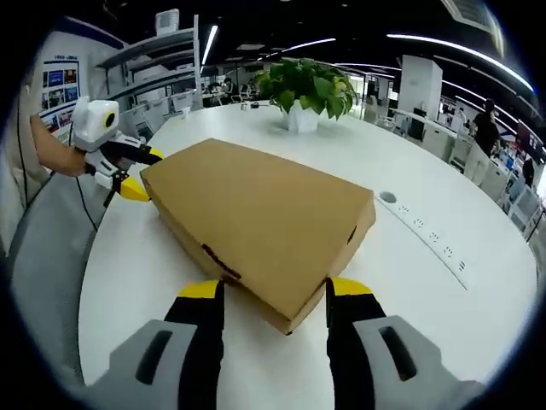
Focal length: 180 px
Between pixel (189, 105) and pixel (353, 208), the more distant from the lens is pixel (189, 105).
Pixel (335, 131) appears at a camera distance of 66.5cm.
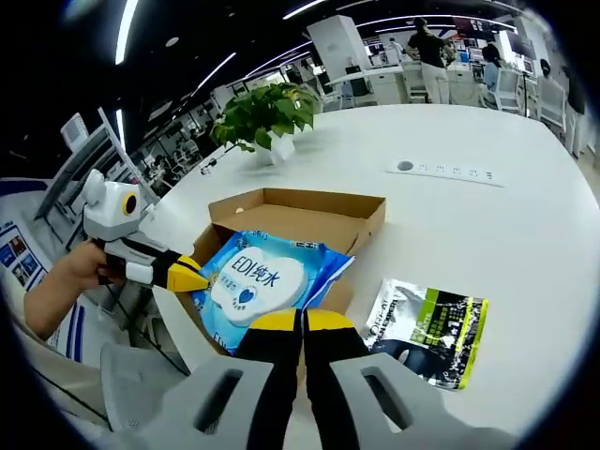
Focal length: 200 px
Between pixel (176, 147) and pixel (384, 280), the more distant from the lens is pixel (176, 147).
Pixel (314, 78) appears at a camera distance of 445.4cm.
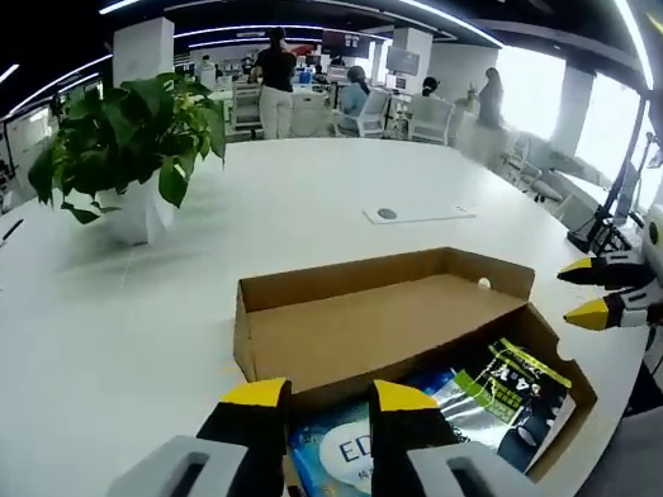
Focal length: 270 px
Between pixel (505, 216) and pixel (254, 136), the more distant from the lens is pixel (254, 136).
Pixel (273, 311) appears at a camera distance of 29.2cm.
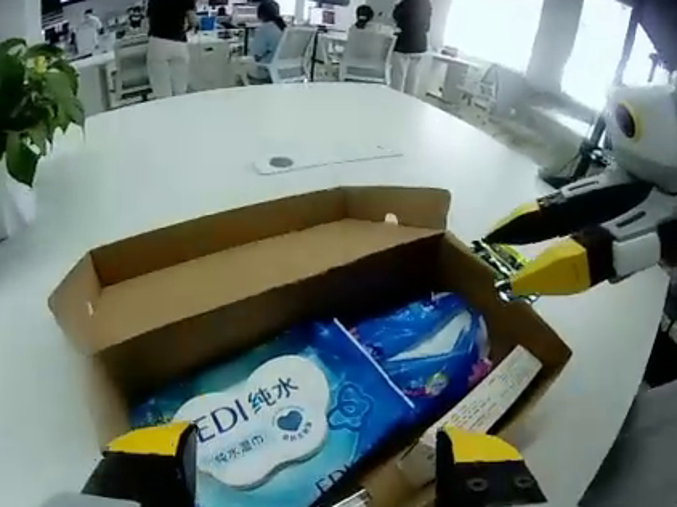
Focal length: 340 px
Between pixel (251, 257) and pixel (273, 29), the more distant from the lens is pixel (273, 29).
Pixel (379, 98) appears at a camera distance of 99.5cm.
